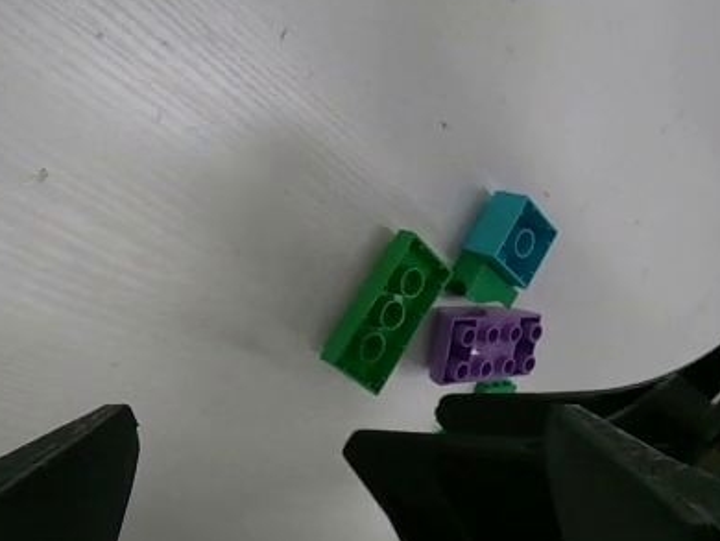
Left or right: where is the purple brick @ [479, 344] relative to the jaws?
Right.
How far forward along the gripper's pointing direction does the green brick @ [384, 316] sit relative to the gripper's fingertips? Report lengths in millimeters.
119 mm.
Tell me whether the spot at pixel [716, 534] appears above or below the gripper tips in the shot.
Below.
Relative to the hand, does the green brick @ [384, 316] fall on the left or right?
Right.
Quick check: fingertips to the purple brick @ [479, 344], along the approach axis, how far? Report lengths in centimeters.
12.5 cm.
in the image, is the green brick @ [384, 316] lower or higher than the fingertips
Higher.
